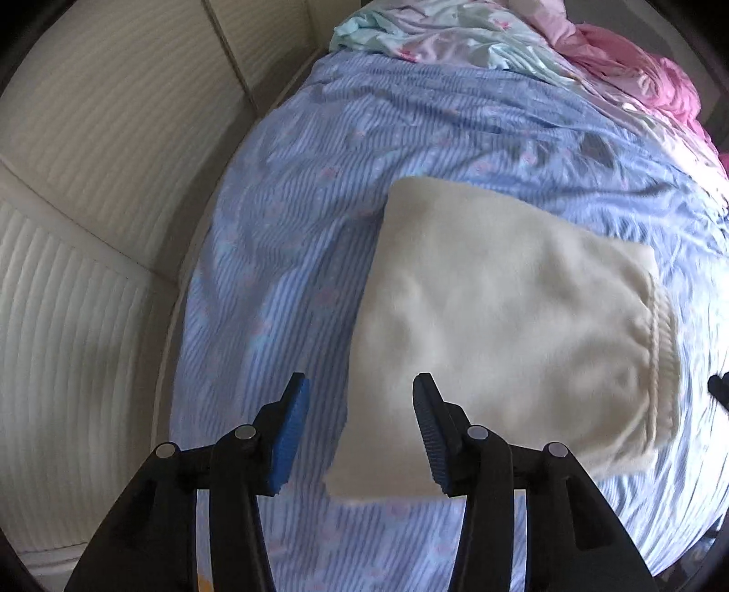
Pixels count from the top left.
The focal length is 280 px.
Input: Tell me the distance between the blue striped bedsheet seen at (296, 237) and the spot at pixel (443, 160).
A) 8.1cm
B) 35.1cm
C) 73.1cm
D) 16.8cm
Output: D)
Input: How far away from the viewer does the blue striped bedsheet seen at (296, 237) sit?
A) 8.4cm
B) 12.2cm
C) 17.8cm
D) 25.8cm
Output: D)
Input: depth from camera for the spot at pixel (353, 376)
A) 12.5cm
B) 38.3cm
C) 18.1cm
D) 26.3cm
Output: C)
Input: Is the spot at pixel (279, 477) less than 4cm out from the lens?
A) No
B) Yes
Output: A)
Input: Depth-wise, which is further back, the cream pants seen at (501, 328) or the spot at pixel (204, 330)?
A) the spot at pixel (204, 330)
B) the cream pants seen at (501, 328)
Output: A)
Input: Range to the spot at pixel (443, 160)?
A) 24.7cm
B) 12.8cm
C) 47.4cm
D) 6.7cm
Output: A)
